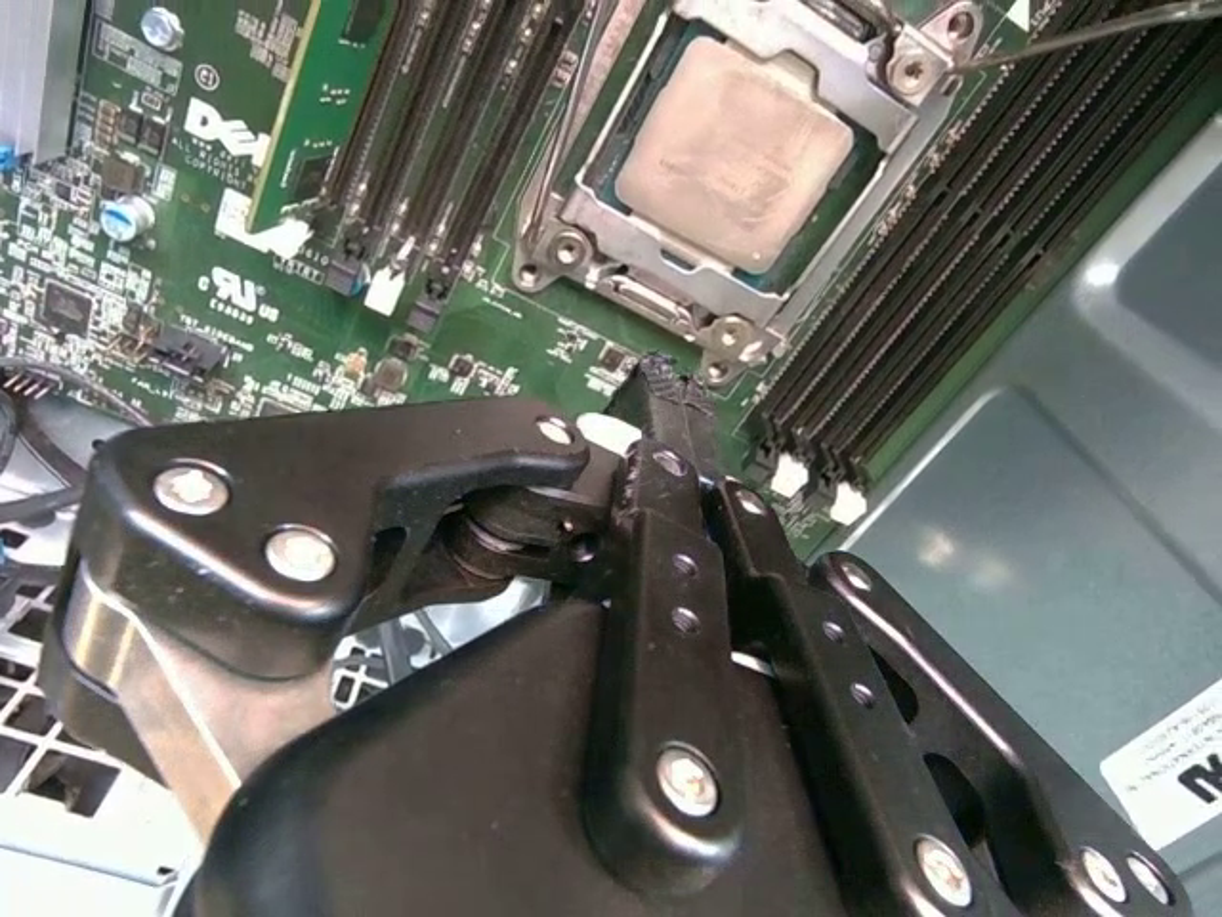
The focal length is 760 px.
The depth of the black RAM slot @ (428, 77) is 163 mm.
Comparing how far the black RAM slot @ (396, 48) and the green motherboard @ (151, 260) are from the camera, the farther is the green motherboard.
